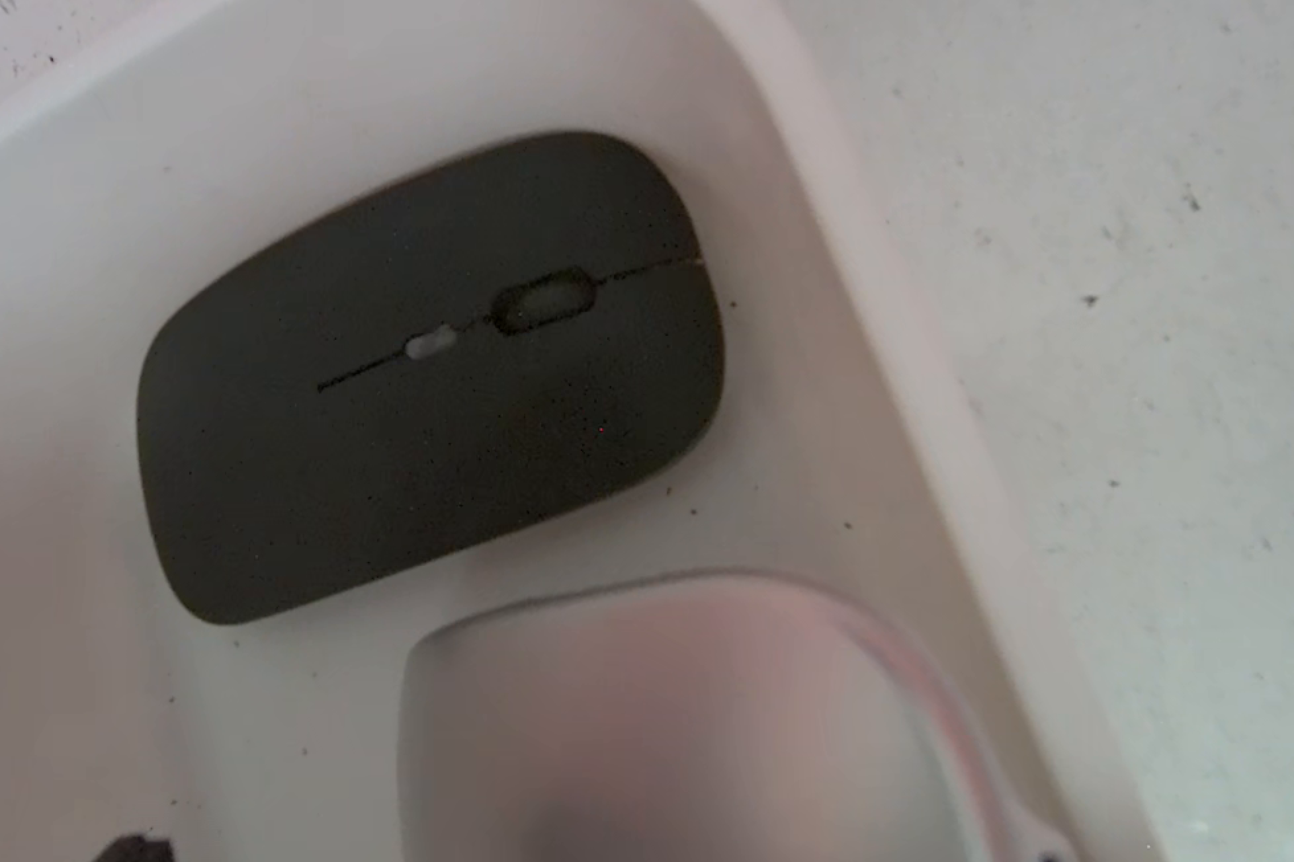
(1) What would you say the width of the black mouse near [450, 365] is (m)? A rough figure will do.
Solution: 0.06
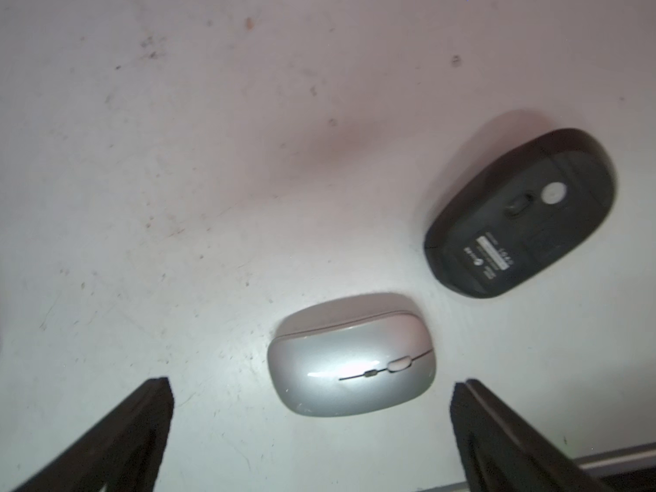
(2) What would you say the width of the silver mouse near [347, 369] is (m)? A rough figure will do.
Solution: 0.06
